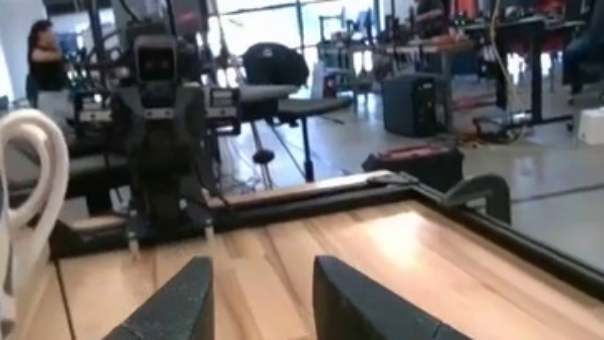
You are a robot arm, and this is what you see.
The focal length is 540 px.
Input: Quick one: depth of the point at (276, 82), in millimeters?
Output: 2742 millimeters
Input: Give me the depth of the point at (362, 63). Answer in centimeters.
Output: 582.2 centimeters
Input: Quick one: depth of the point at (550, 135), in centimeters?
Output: 490.0 centimeters
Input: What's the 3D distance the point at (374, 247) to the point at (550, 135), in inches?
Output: 184.3 inches
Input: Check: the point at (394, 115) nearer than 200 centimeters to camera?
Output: nope
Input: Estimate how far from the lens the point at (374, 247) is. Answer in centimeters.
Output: 67.1 centimeters
